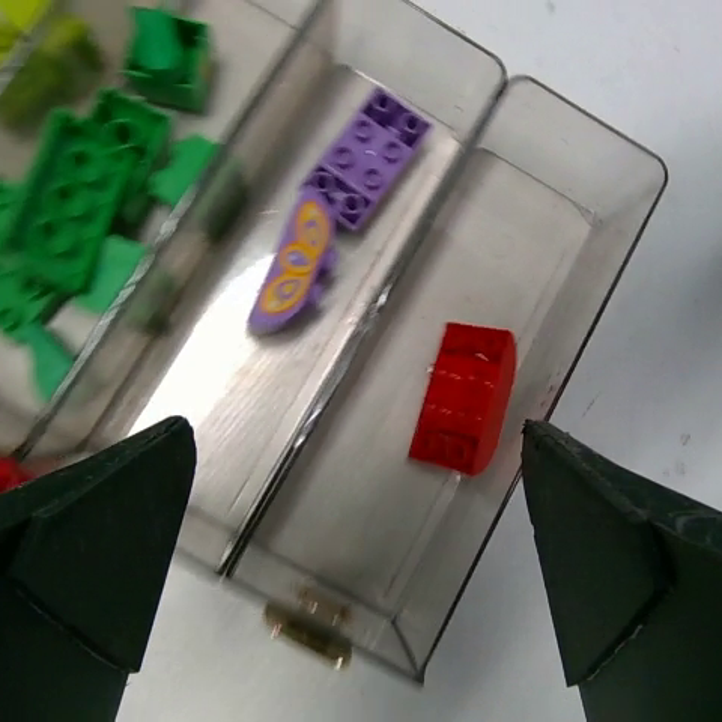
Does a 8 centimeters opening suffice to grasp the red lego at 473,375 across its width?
yes

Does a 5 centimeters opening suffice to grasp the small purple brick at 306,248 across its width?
yes

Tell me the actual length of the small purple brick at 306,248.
roughly 5.9 centimeters

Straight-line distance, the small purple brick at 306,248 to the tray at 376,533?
roughly 13.2 centimeters

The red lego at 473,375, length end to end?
roughly 6.5 centimeters

